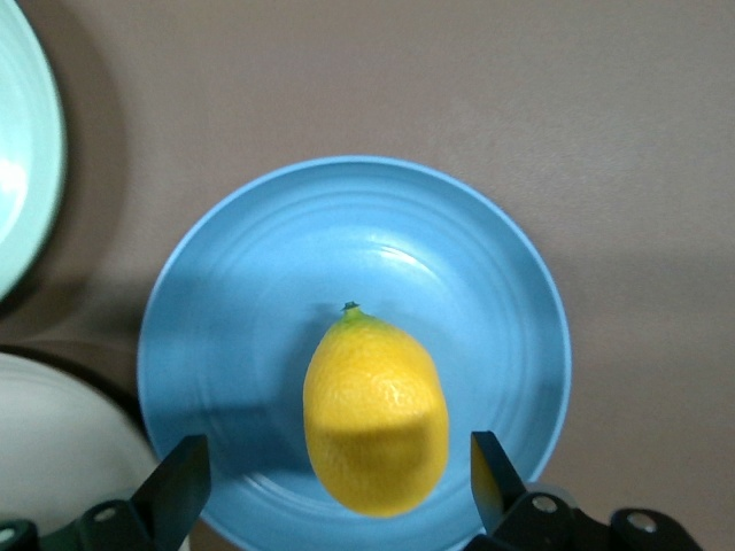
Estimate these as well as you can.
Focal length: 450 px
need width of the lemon 2 inches
